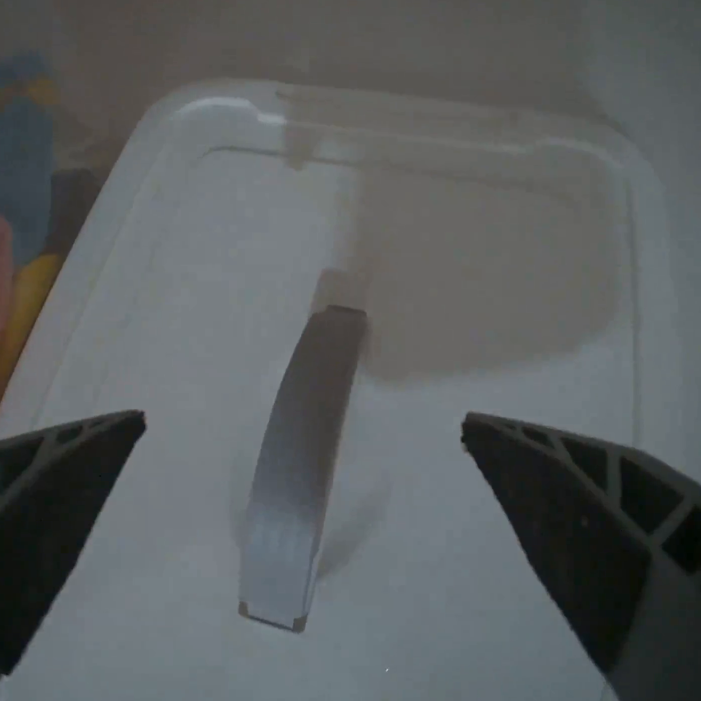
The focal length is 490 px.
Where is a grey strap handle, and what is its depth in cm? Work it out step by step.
Position in the image: (299, 457)
Edges: (258, 457), (334, 472)
Span in pixels = √((334 − 258)² + (472 − 457)²) = 77 px
Physical span ≈ 2.6 cm
Depth = focal length × physical span / span in pixels = 490 × 2.6 / 77 = 16.5 cm
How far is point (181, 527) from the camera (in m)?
0.194
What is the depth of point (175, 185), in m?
0.272
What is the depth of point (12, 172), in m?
0.213
